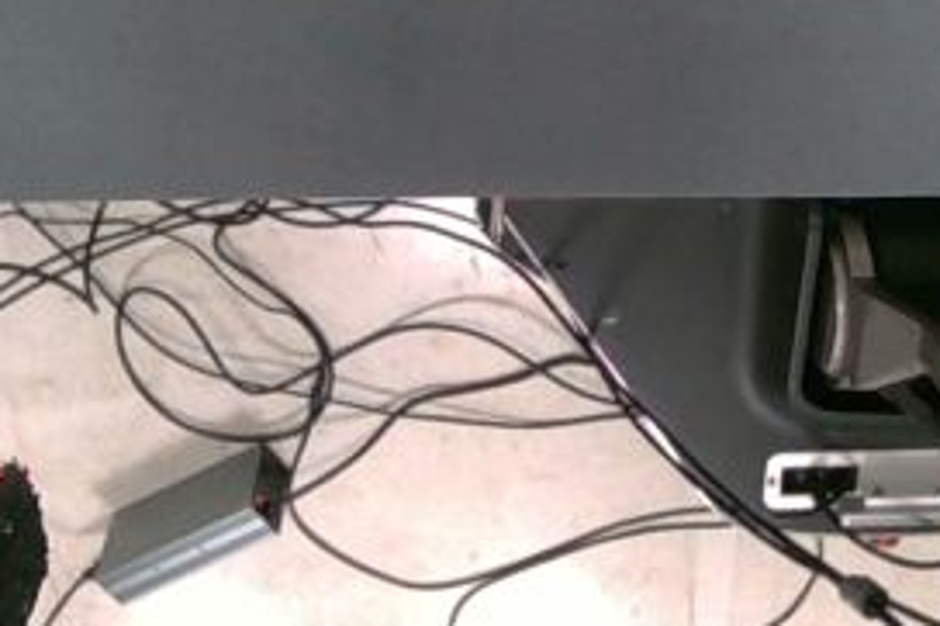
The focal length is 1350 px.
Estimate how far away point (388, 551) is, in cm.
157.2
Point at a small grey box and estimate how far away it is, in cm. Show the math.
Location: (219, 510)
Edges: (99, 568), (289, 476)
Span in pixels = √((289 − 99)² + (568 − 476)²) = 211 px
True span ≈ 23.4 cm
Depth = focal length × true span ÷ span in pixels = 1350 × 23.4 ÷ 211 = 149.7 cm
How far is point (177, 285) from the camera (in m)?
1.366
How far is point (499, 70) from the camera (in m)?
0.240
